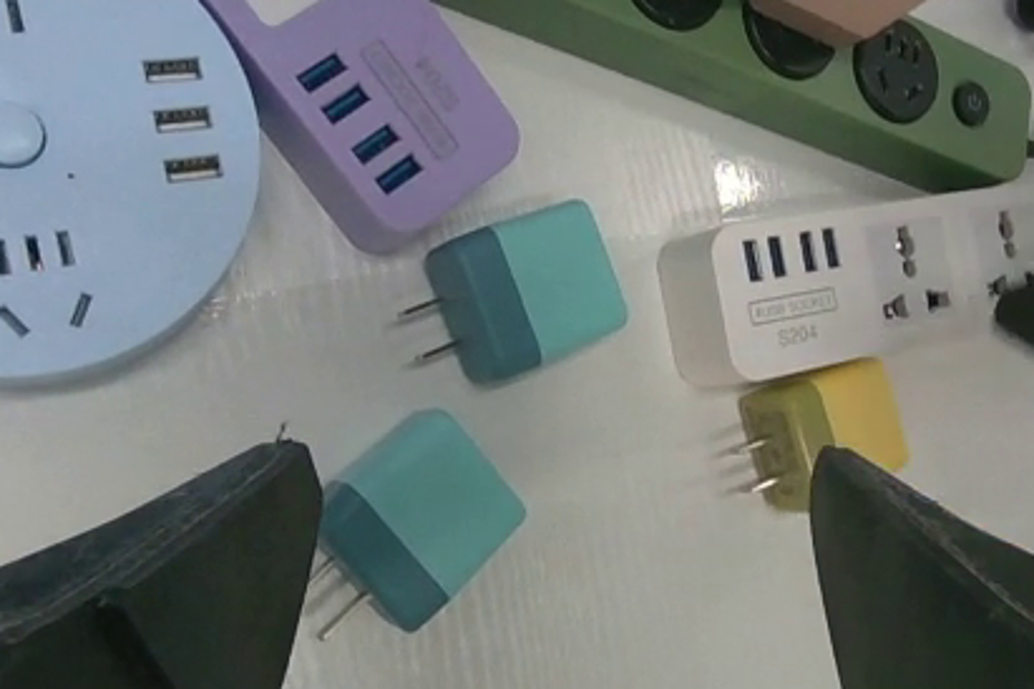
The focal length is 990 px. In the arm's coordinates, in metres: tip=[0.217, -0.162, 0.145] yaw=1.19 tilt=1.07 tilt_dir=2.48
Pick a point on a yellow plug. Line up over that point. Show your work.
Yellow plug: at (841, 406)
Going straight down, the gripper lands at: (375, 456)
Gap right in the image ≈ 0.149 m
Gap up in the image ≈ 0.019 m
Image right, in the arm's axes = (cos(yaw), sin(yaw)) = (cos(1.19), sin(1.19)) = (0.372, 0.928)
Image up, in the arm's axes = (-sin(yaw), cos(yaw)) = (-0.928, 0.372)
Move = gap right × image right + gap up × image up = 0.149 × (0.372, 0.928) + 0.019 × (-0.928, 0.372) = (0.038, 0.145) m
Goal = tip + move = (0.217, -0.162) + (0.038, 0.145) = (0.255, -0.017) m
Length of the move = √(0.038² + 0.145²) = 0.150 m
Lined up already (within 0.02 m)? 0.150 ≥ 0.02, so no
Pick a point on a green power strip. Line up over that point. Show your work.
Green power strip: at (914, 104)
Going straight down, the gripper lands at: (375, 456)
Gap right in the image ≈ 0.177 m
Gap up in the image ≈ 0.122 m
Image right, in the arm's axes = (cos(yaw), sin(yaw)) = (cos(1.19), sin(1.19)) = (0.372, 0.928)
Image up, in the arm's axes = (-sin(yaw), cos(yaw)) = (-0.928, 0.372)
Move = gap right × image right + gap up × image up = 0.177 × (0.372, 0.928) + 0.122 × (-0.928, 0.372) = (-0.047, 0.210) m
Goal = tip + move = (0.217, -0.162) + (-0.047, 0.210) = (0.170, 0.048) m
Length of the move = √((-0.047)² + 0.210²) = 0.215 m
Lined up already (within 0.02 m)? 0.215 ≥ 0.02, so no
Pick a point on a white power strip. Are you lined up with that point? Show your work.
White power strip: at (773, 297)
Going straight down, the gripper lands at: (375, 456)
Gap right in the image ≈ 0.119 m
Gap up in the image ≈ 0.050 m
Image right, in the arm's axes = (cos(yaw), sin(yaw)) = (cos(1.19), sin(1.19)) = (0.372, 0.928)
Image up, in the arm's axes = (-sin(yaw), cos(yaw)) = (-0.928, 0.372)
Move = gap right × image right + gap up × image up = 0.119 × (0.372, 0.928) + 0.050 × (-0.928, 0.372) = (-0.002, 0.129) m
Goal = tip + move = (0.217, -0.162) + (-0.002, 0.129) = (0.215, -0.033) m
Length of the move = √((-0.002)² + 0.129²) = 0.129 m
Lined up (within 0.02 m)? 0.129 ≥ 0.02, so no
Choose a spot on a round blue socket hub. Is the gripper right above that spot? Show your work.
Round blue socket hub: at (18, 147)
Going straight down, the gripper lands at: (375, 456)
Gap right in the image ≈ -0.084 m
Gap up in the image ≈ 0.067 m
Image right, in the arm's axes = (cos(yaw), sin(yaw)) = (cos(1.19), sin(1.19)) = (0.372, 0.928)
Image up, in the arm's axes = (-sin(yaw), cos(yaw)) = (-0.928, 0.372)
Move = gap right × image right + gap up × image up = -0.084 × (0.372, 0.928) + 0.067 × (-0.928, 0.372) = (-0.093, -0.053) m
Goal = tip + move = (0.217, -0.162) + (-0.093, -0.053) = (0.124, -0.215) m
Length of the move = √((-0.093)² + (-0.053)²) = 0.107 m
Lined up (within 0.02 m)? 0.107 ≥ 0.02, so no
